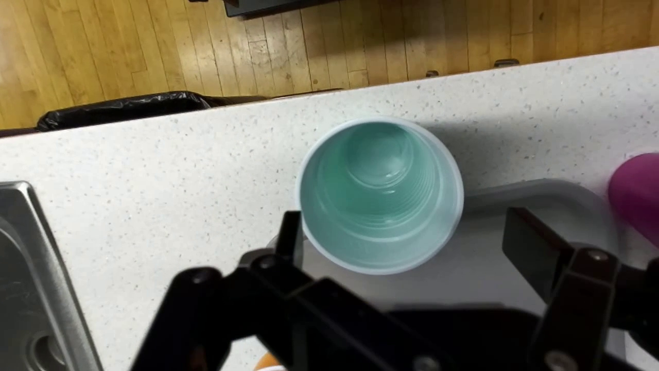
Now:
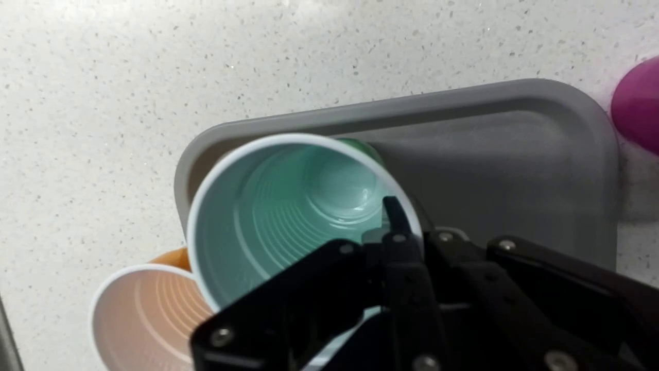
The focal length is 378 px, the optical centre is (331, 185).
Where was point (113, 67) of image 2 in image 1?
[200, 182]
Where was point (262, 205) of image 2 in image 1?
hidden
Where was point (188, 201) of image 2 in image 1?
hidden
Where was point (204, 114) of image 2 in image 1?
[277, 214]
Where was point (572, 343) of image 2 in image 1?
on the gripper
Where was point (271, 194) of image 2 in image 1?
hidden
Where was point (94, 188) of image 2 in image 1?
hidden
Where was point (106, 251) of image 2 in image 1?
hidden
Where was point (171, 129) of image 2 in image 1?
[250, 227]
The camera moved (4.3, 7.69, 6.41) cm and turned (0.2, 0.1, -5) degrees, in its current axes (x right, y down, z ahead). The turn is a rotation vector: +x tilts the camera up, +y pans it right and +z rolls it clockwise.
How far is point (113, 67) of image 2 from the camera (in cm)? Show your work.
Same point in image 1: (200, 182)
Lens distortion: small
With the camera's turn undone = (200, 182) rotated by (-0.2, -0.1, 5) degrees = (200, 172)
Disparity in y = 172 - 67 = 105 px
Pixels from centre = 172 - 185 = -13 px
Depth = (focal length * move down - pixels from centre * move ahead) / disparity = (378 * 7.69 - (-13) * 6.41) / 105 = (2906.82 - (-83.33)) / 105 = 2990.15 / 105 = 28.5 cm
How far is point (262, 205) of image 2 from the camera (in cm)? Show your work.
Same point in image 1: hidden, so can't triangulate
Estimated depth: about 20.1 cm
